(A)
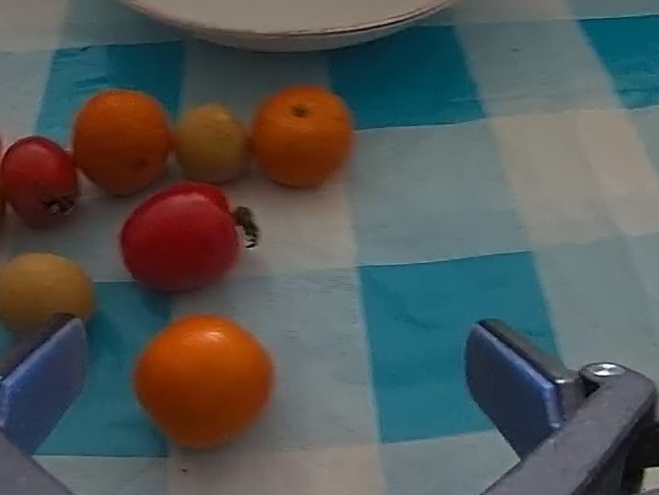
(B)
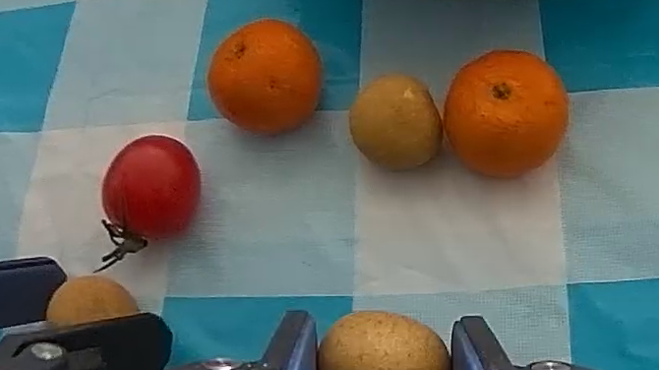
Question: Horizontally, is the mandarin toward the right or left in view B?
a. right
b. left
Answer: a

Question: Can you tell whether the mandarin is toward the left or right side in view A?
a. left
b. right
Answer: a

